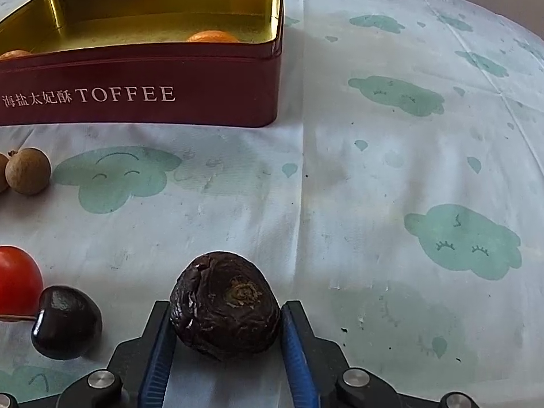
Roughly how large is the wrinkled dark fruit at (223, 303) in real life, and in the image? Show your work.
Actual size ≈ 3.6 cm
Opposite edges: (218, 251), (230, 357)
Size in the image = sqrt((230 - 218)^2 + (357 - 251)^2) = 107 px
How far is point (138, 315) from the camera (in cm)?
13.1
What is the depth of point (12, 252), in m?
0.121
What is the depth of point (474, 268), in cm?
13.6
